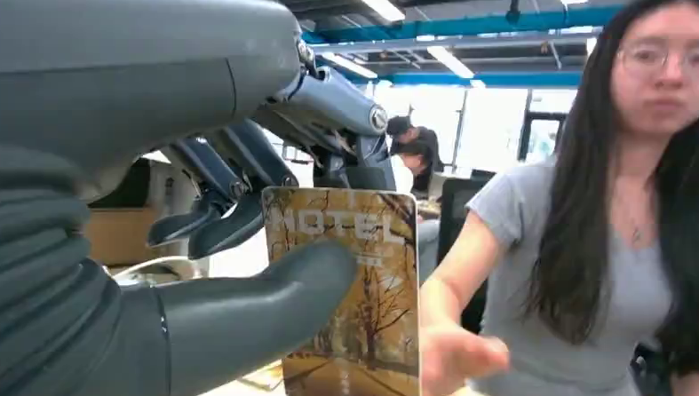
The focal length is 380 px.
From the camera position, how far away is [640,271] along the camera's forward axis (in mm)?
553

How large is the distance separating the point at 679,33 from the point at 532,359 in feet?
1.73

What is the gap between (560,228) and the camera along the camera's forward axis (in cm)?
57.4

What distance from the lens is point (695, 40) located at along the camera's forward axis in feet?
1.60

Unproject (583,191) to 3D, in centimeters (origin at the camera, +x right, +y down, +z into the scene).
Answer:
(35.2, -1.0, 56.4)

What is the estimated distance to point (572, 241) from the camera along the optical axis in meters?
0.56

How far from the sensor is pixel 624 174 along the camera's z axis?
57.6 cm

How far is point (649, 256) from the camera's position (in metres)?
0.56

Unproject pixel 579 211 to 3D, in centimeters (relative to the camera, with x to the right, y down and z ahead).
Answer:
(34.6, 2.1, 56.2)

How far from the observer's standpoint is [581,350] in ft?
1.95

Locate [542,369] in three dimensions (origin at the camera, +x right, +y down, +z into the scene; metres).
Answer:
(0.320, 0.286, 0.622)

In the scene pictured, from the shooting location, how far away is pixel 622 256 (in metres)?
0.56

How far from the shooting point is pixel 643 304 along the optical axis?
1.796ft
